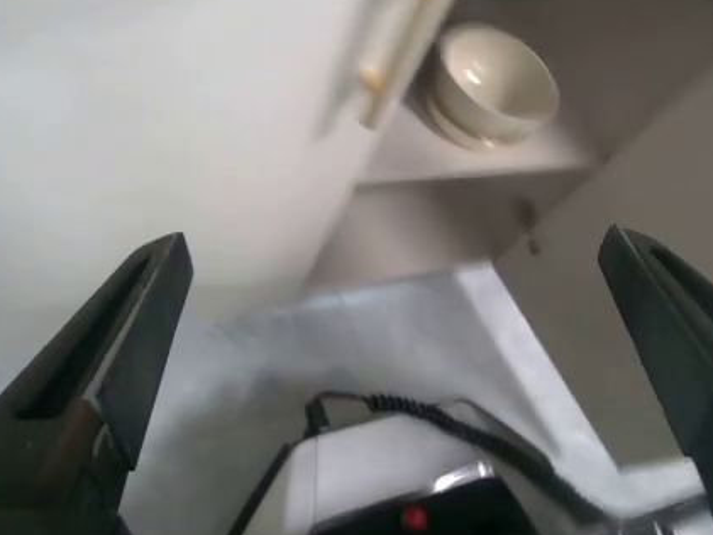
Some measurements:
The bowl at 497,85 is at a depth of seventy-four centimetres.
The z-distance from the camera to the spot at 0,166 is thirty-nine centimetres.
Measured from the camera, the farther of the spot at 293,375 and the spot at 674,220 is the spot at 293,375.
